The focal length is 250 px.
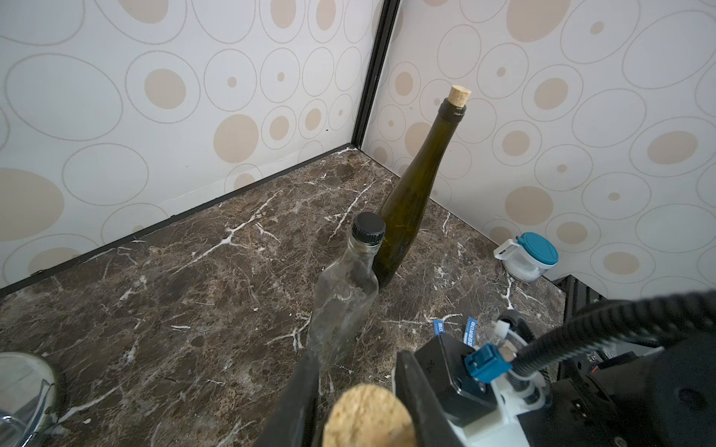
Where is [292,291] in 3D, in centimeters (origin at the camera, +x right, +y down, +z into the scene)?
(-11.2, 11.6, 44.7)

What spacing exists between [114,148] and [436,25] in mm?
707

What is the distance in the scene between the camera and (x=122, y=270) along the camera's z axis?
40.2cm

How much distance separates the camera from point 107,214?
0.426m

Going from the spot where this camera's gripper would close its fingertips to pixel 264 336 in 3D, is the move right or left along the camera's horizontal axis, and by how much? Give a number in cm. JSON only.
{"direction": "left", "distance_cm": 14.0}

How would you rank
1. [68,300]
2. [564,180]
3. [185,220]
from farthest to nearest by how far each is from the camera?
1. [564,180]
2. [185,220]
3. [68,300]

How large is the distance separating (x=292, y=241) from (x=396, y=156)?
0.479m

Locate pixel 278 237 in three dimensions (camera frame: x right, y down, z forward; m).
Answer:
(-0.159, 0.030, 0.516)

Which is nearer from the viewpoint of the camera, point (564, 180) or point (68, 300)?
point (68, 300)

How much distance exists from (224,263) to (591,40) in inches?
30.80

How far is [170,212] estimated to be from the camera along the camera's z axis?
1.663 ft

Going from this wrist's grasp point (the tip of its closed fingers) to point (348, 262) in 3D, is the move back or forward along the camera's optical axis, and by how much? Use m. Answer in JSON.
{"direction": "forward", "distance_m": 0.143}

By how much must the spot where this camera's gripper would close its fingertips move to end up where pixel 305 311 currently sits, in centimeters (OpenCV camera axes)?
(-8.4, 9.2, 33.3)

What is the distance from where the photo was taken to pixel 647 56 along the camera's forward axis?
437 millimetres

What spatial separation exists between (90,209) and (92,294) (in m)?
0.130

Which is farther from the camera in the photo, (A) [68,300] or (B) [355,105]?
(B) [355,105]

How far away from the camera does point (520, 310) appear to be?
1.773ft

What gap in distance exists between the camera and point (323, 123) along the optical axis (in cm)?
72.9

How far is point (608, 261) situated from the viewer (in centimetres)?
59.5

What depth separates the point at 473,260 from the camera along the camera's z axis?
1.993ft

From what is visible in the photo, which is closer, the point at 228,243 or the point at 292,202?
the point at 228,243

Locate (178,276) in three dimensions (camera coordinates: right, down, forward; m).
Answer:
(-0.294, 0.085, 0.417)

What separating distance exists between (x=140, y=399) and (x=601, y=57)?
89.5cm

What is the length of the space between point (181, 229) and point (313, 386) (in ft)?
1.691

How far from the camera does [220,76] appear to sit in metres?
0.448

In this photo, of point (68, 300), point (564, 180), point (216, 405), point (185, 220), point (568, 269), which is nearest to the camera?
point (216, 405)

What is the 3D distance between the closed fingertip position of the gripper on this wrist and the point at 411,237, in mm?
322
